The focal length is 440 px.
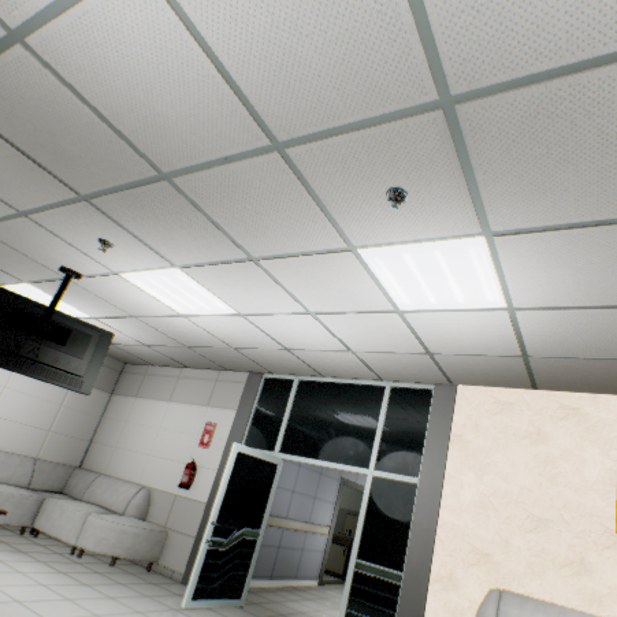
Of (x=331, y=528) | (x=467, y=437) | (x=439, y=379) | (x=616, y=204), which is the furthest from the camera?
(x=331, y=528)

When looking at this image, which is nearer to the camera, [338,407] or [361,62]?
[361,62]

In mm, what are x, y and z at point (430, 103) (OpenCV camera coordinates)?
(593, -969, 2148)

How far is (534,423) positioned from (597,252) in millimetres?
2811

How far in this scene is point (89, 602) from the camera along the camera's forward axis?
4.50 meters

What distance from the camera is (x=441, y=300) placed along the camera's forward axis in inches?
146

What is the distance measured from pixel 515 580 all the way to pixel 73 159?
17.9 feet

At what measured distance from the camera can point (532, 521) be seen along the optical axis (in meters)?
4.28

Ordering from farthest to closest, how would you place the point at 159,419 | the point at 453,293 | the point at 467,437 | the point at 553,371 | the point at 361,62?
1. the point at 159,419
2. the point at 467,437
3. the point at 553,371
4. the point at 453,293
5. the point at 361,62

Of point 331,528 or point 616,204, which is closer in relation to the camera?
point 616,204

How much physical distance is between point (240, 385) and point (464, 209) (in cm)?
565

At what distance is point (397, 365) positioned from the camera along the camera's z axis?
5403 mm

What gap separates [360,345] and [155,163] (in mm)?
2921

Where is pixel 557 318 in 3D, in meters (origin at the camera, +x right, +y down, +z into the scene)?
(2.05, 0.09, 3.44)

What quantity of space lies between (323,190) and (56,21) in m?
1.55

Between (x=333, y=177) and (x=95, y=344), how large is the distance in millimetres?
4178

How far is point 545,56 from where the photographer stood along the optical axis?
180 centimetres

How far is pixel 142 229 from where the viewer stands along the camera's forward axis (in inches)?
158

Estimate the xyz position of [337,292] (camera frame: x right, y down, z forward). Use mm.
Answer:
(284, -134, 4079)

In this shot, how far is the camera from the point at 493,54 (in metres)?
1.85

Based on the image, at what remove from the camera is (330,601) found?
7226 mm

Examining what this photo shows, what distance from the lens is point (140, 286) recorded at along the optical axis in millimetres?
5275

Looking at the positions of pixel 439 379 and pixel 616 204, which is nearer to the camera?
pixel 616 204
